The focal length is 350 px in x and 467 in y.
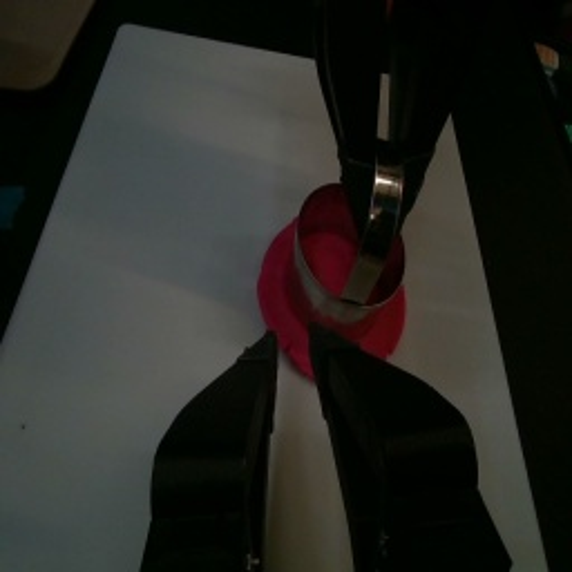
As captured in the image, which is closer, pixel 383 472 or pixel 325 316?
pixel 383 472

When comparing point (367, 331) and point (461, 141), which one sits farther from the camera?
point (461, 141)

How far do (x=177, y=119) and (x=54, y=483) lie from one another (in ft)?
0.580

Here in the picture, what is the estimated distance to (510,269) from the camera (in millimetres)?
231

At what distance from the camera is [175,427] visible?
0.255ft

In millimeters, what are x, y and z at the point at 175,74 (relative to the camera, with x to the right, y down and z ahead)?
(-83, -119, 254)

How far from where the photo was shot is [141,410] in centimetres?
16.8

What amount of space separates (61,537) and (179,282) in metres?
0.101

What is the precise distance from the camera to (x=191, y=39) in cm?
27.0

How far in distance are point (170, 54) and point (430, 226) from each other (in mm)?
211

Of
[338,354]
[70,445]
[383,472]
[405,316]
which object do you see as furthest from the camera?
[405,316]

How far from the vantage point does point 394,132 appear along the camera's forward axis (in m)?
0.145

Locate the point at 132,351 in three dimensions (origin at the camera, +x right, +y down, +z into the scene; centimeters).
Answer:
(-7.9, 2.3, 17.8)

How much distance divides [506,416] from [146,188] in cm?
23.2

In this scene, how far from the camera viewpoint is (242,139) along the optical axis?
0.785ft

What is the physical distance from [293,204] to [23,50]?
205 millimetres

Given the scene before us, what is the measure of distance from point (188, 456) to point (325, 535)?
0.113 meters

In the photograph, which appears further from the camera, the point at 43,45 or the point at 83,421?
the point at 43,45

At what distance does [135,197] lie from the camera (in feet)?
0.693

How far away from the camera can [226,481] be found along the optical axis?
0.229 feet

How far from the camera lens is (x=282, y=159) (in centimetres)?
23.7

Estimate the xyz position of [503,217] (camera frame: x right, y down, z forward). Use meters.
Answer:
(0.154, -0.039, 0.247)

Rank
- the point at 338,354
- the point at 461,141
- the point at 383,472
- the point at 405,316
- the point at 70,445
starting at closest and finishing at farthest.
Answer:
the point at 383,472 → the point at 338,354 → the point at 70,445 → the point at 405,316 → the point at 461,141
